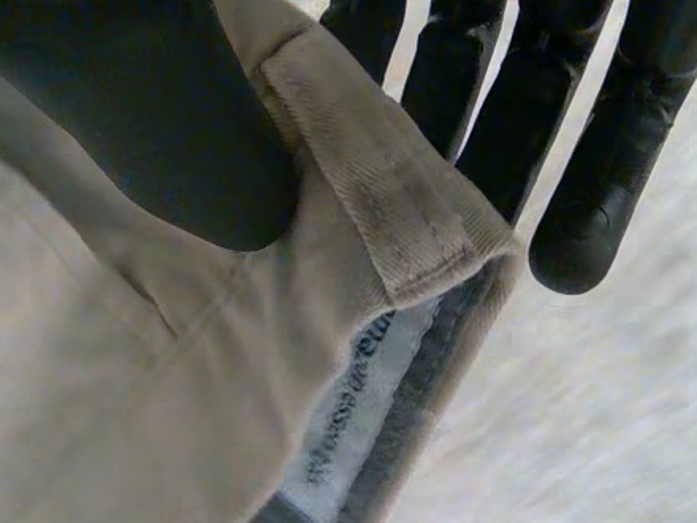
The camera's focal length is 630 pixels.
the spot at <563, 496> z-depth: 627 millimetres
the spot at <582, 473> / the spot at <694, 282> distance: 223 millimetres
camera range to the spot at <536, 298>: 668 millimetres
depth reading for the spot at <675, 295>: 608 millimetres
